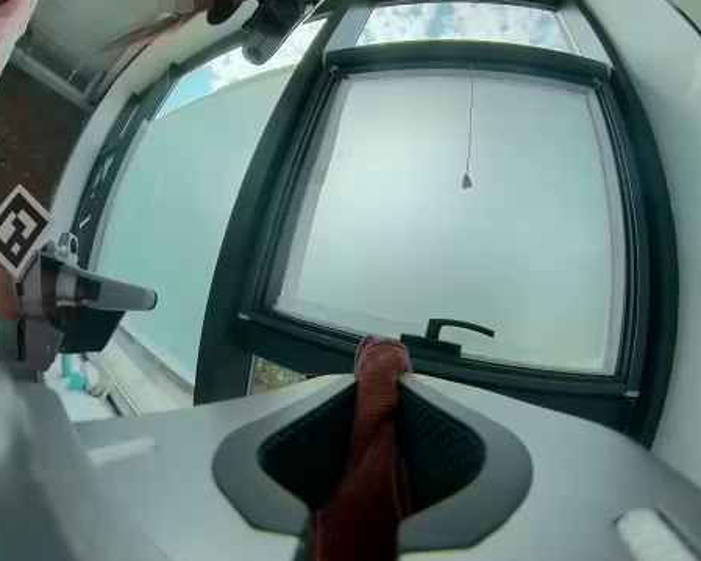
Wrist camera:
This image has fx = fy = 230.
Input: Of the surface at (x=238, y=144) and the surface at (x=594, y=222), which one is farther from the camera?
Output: It's the surface at (x=238, y=144).
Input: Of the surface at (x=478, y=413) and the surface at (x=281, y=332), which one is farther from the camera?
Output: It's the surface at (x=281, y=332).
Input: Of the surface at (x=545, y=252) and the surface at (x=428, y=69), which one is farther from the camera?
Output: It's the surface at (x=428, y=69).
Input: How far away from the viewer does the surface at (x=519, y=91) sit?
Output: I'd say 43.7 centimetres.
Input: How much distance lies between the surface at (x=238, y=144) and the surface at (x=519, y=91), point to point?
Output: About 97.2 centimetres apart.
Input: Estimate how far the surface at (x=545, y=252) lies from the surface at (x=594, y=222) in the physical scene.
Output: roughly 15.3 centimetres
